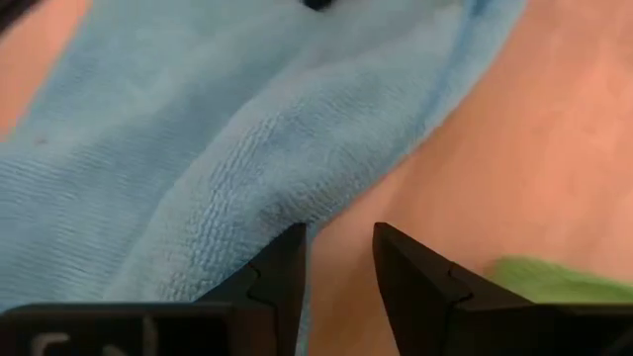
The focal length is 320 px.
[INFO] L/R offset from the fingertips to the blue cloth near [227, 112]: 47 mm to the left
[INFO] Image-frame vertical shift to point the jaws at the blue cloth: Up
